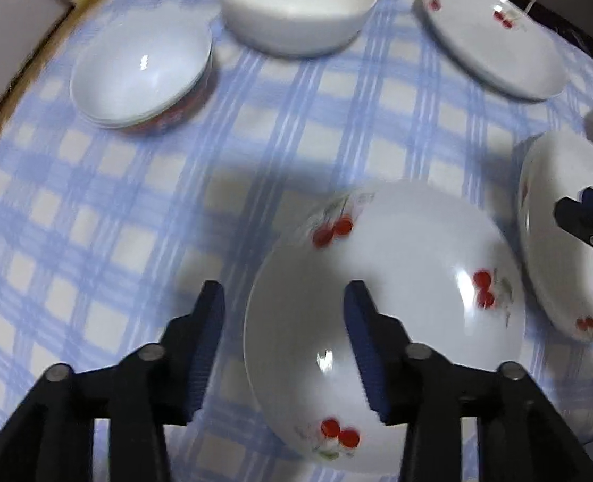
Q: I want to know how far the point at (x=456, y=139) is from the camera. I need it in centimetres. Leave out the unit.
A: 23.3
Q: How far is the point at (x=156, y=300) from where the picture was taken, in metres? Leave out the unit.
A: 0.201
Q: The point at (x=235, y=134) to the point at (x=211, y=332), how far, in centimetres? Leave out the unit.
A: 16.8
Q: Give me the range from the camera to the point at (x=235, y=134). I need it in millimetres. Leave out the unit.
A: 227
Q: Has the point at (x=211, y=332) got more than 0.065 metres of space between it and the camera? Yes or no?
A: yes
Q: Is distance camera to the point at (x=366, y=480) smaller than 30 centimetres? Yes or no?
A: yes
